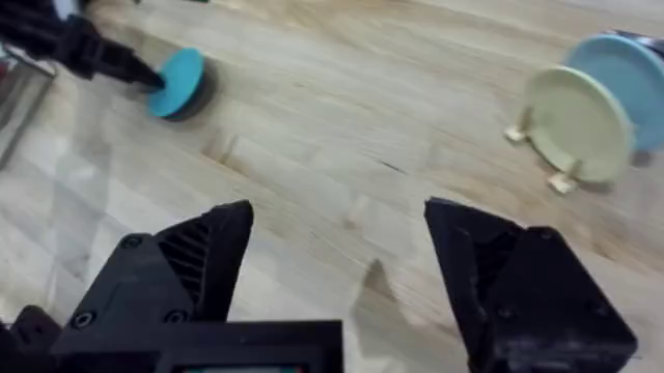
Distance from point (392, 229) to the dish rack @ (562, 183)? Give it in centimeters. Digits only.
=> 17.8
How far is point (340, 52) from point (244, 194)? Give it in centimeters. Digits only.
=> 23.3
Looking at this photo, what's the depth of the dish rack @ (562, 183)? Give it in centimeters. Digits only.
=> 38.0
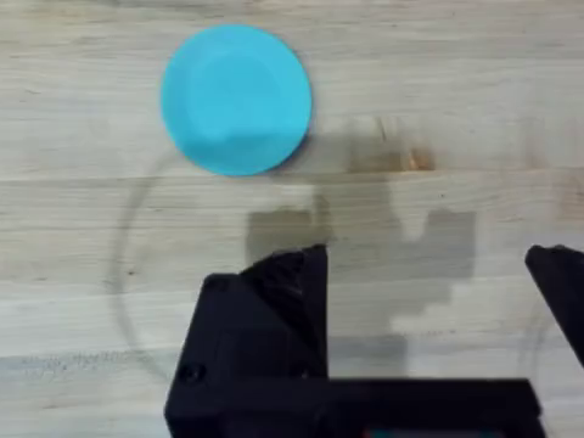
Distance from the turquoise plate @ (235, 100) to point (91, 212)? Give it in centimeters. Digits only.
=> 14.3
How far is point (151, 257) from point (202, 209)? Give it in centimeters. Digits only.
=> 5.6
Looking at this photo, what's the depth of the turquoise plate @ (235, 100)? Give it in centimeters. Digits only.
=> 35.2
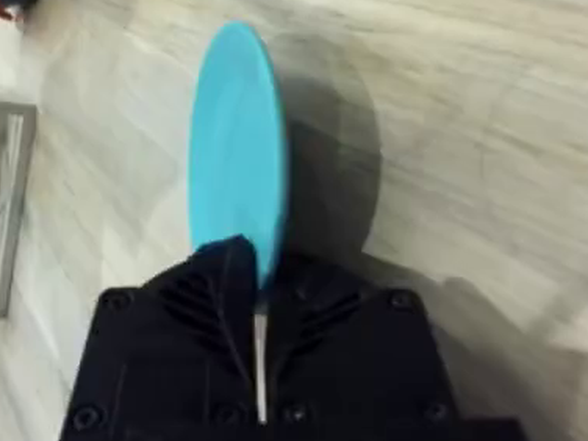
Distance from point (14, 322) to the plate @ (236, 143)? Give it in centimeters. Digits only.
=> 34.4
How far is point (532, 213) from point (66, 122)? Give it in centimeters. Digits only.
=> 32.9
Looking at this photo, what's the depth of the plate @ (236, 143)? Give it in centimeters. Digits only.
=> 20.5
